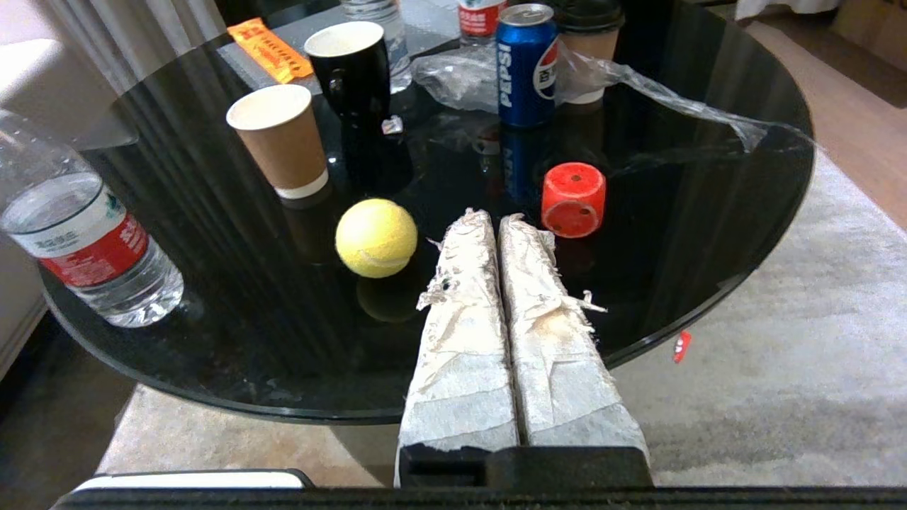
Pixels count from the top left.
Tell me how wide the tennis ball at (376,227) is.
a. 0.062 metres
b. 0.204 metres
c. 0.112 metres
a
